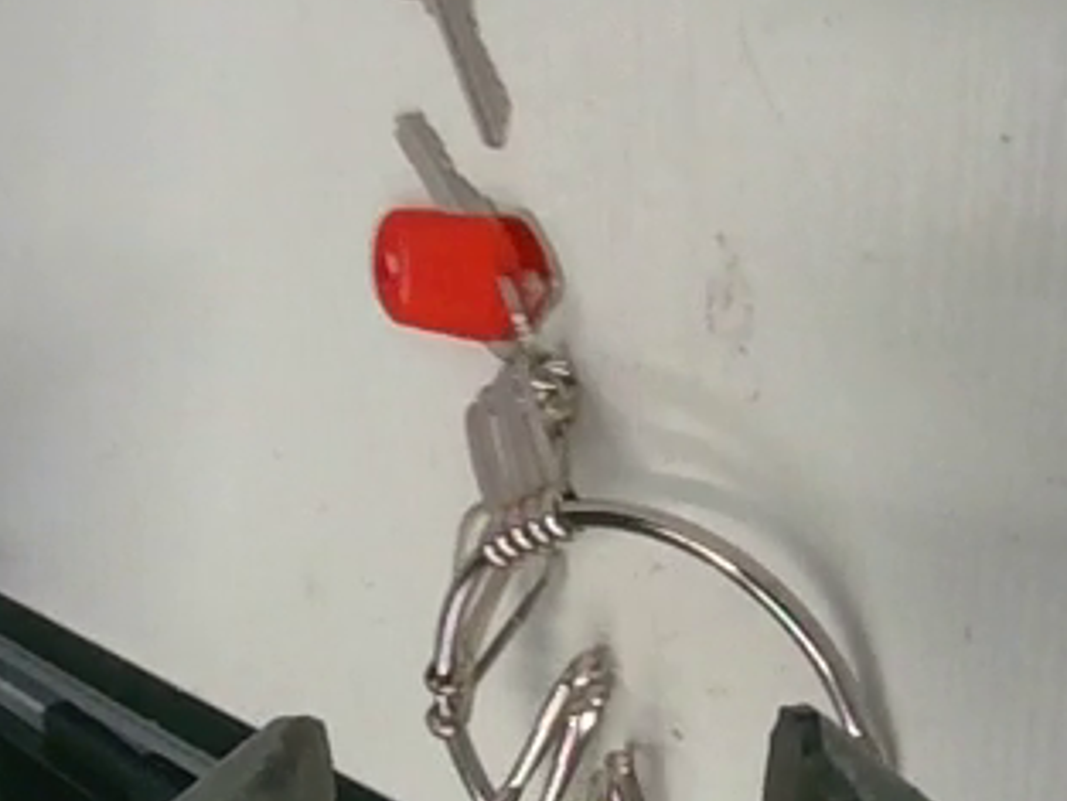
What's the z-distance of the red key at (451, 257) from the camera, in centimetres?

about 26 centimetres

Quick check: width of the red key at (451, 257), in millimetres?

about 22 millimetres

